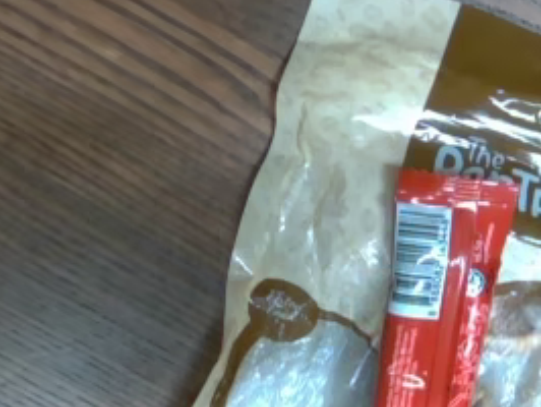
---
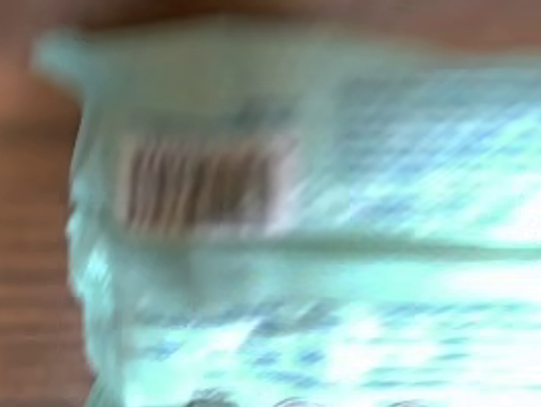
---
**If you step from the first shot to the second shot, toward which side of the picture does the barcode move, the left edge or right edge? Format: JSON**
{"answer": "left edge"}

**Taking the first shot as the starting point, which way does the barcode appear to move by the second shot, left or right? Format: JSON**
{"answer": "left"}

